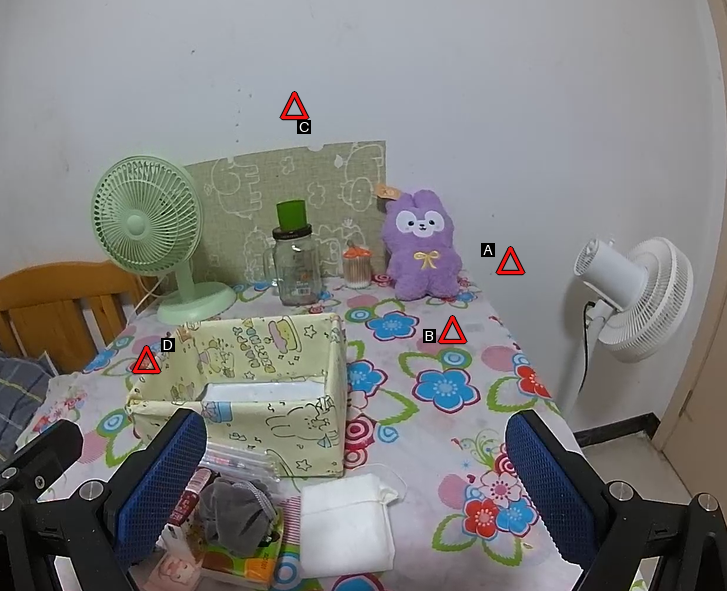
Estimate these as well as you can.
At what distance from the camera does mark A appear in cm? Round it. 79
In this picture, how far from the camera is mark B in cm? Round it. 55
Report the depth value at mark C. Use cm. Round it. 66
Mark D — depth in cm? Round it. 52
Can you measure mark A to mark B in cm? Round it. 34
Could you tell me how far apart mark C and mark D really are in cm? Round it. 56
